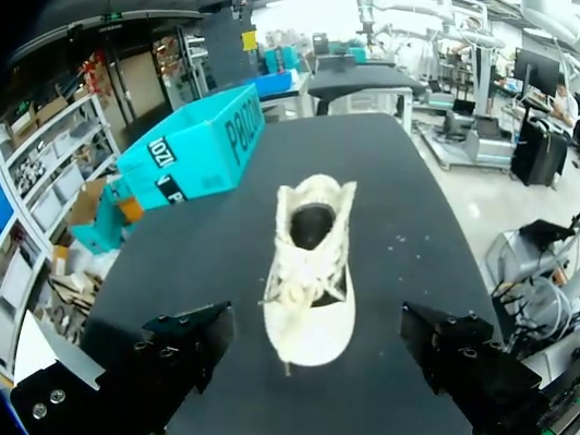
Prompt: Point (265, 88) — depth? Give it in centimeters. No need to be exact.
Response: ~137 cm

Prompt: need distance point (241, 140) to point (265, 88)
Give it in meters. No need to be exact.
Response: ~1.08 m

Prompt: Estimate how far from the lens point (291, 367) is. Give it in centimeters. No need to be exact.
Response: ~21 cm

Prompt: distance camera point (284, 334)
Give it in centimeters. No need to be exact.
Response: ~19 cm

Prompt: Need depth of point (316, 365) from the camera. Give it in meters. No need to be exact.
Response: ~0.20 m

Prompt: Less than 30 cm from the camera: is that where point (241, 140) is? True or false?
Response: false

